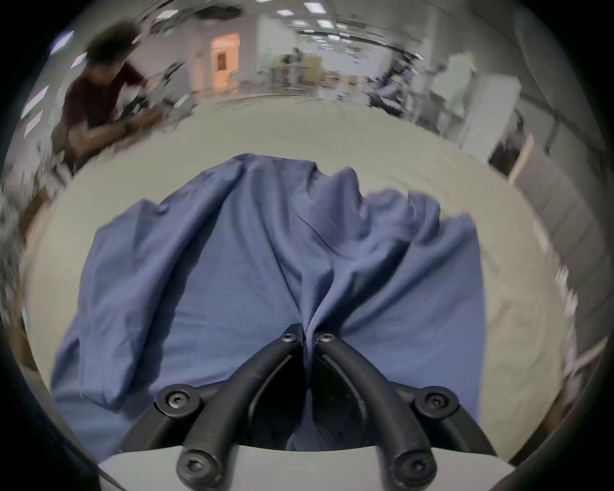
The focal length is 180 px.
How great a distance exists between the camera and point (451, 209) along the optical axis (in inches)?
8.57

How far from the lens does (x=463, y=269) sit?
0.528 ft

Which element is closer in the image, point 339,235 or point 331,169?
point 339,235

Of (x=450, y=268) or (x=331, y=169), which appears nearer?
(x=450, y=268)

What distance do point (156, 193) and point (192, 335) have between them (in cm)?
17.3

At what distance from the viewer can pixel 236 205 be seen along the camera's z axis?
0.18 metres

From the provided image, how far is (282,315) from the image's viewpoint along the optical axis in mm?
133

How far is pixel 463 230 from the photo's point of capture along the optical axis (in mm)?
171

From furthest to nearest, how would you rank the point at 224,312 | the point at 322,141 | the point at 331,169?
the point at 322,141
the point at 331,169
the point at 224,312

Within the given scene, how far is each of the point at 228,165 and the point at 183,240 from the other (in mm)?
111

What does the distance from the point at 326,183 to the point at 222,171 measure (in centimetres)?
12.9

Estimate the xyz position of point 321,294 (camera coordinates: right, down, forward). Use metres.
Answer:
(0.011, 0.036, 0.134)

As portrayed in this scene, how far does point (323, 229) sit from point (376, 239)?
0.05m

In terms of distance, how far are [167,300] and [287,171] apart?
189 millimetres

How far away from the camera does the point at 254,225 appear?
0.552 ft

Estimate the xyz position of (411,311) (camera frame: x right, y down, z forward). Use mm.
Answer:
(96, 60, 144)

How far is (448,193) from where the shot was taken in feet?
0.81

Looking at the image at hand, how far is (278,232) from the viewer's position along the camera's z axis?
6.44 inches

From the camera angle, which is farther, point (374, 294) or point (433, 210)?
point (433, 210)

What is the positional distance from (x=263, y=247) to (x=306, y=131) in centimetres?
26.9

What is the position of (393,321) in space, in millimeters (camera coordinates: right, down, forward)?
(75, 65, 140)

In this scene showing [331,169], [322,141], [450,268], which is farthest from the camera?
[322,141]

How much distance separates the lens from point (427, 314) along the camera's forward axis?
14.3 centimetres
